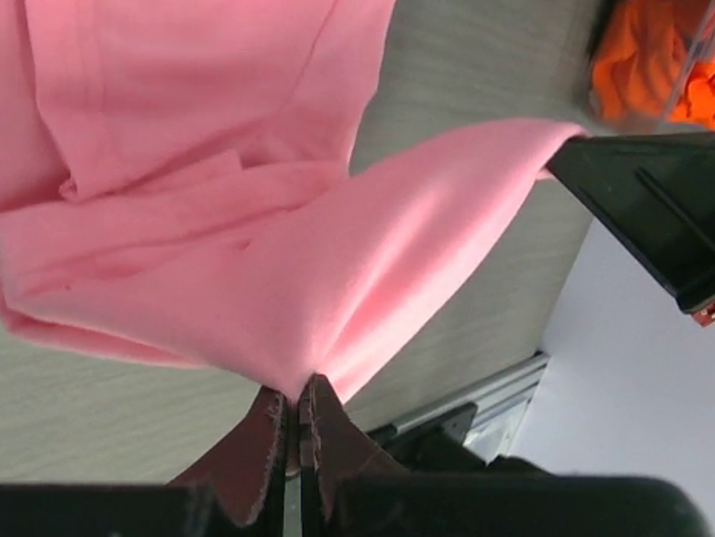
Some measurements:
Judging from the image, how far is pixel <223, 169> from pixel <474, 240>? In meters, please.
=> 0.129 meters.
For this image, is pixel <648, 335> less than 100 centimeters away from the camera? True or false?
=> True.
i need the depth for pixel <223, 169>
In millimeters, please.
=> 280 millimeters.
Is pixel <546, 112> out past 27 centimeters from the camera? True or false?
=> True.
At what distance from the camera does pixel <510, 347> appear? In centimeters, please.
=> 73.8 centimeters.
